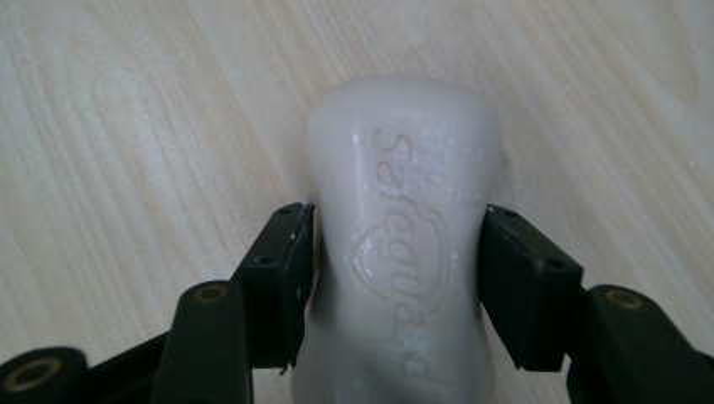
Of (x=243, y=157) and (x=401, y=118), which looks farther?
(x=243, y=157)

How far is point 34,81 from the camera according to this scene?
11.3 cm

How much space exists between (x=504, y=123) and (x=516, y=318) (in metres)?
0.069

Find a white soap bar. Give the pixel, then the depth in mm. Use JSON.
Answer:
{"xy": [404, 253], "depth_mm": 75}

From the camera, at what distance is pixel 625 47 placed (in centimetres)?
12.2

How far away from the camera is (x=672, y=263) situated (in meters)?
0.119

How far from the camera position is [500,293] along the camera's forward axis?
0.256 ft

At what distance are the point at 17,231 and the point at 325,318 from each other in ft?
0.337

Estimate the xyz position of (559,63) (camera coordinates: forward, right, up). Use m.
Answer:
(0.120, 0.067, 0.046)

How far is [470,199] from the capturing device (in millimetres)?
81

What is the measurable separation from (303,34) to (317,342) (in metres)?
0.092

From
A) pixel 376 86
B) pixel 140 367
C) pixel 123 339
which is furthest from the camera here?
pixel 123 339

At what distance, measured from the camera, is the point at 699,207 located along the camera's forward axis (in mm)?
120

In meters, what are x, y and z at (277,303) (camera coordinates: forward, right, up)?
(0.068, -0.015, -0.019)

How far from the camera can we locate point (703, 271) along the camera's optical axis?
0.119 m

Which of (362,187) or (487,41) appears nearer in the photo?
(362,187)

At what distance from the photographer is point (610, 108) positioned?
0.395 ft

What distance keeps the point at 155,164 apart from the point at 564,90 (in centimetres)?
13.4
